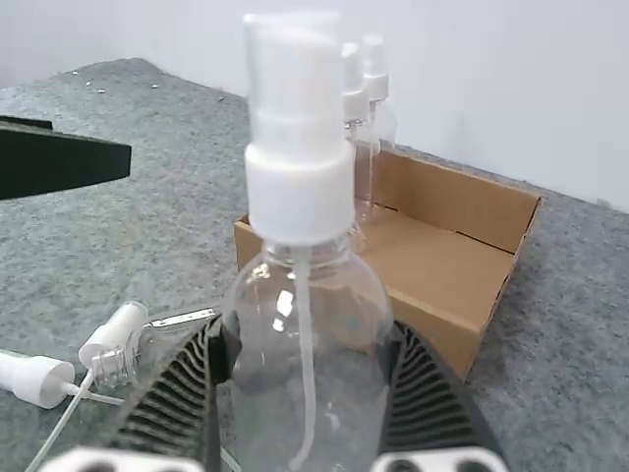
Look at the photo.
Query: I want to know how far the spot at x=538, y=117 is from the spot at x=98, y=356. Measure in inches.
Result: 15.5
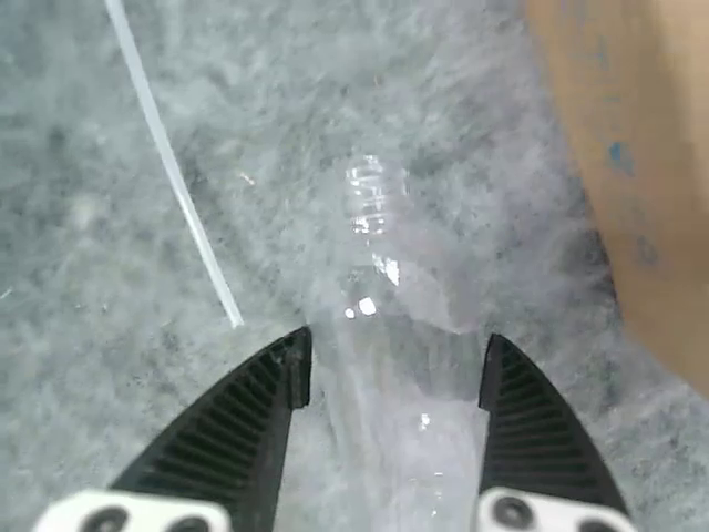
Query: I want to know how far the spot at x=564, y=63 is from the spot at x=147, y=157. Measure in inches.
Result: 4.2
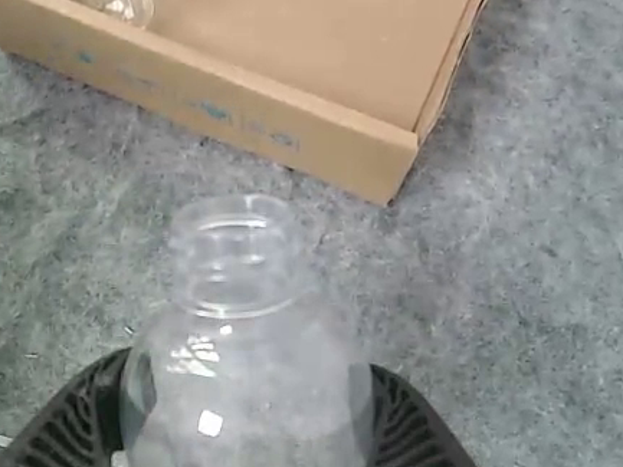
Query: I want to know how far the spot at x=48, y=220 is from the spot at x=105, y=253. Measure in inches.
Result: 1.0
